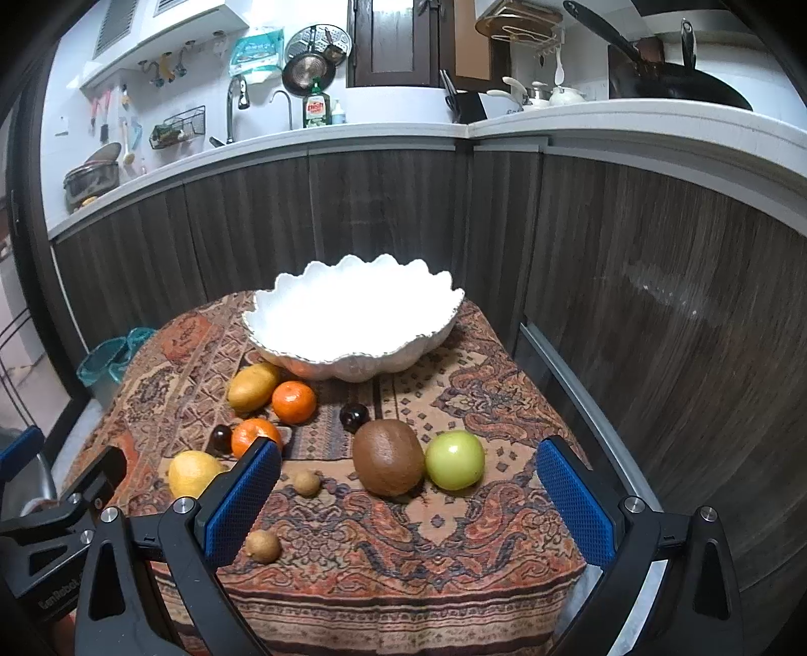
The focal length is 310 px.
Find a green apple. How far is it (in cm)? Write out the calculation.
Location: (454, 459)
Edges: (424, 461), (485, 461)
Apparent size = 485 - 424 = 61 px
True size ≈ 4.6 cm
Depth = focal length * true size / apparent size = 310 * 4.6 / 61 = 23.4 cm
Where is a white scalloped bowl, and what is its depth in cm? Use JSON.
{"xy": [353, 323], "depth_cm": 44.5}
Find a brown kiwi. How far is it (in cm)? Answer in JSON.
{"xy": [387, 457], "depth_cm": 21.5}
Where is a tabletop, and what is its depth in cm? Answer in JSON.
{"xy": [484, 510], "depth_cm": 21.6}
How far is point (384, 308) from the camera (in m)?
0.472
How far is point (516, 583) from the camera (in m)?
0.161
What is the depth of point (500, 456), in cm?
26.0
